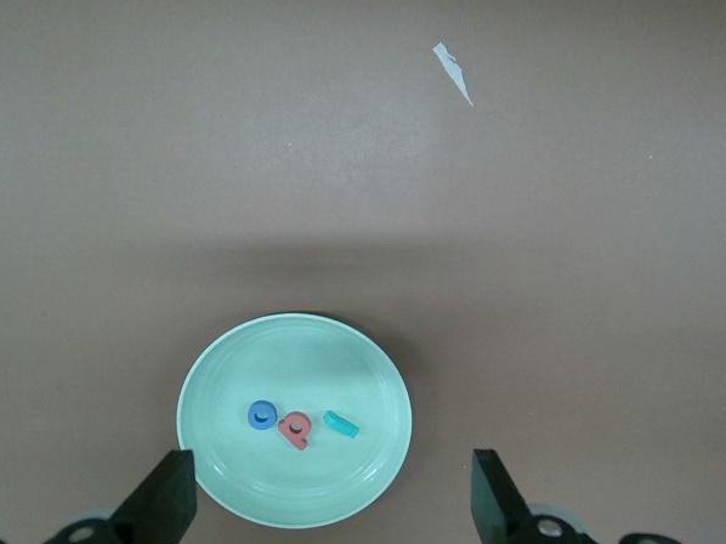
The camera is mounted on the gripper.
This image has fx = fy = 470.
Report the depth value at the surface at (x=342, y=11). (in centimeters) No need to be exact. 37 cm or so.
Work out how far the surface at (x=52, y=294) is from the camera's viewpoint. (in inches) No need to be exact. Depth: 15 in.
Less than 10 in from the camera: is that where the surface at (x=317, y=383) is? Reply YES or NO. NO.
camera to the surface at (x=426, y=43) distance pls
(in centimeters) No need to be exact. About 37 cm from the camera.
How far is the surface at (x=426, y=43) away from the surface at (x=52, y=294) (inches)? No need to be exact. I'd say 15 in.
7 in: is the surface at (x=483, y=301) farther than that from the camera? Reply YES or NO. YES.
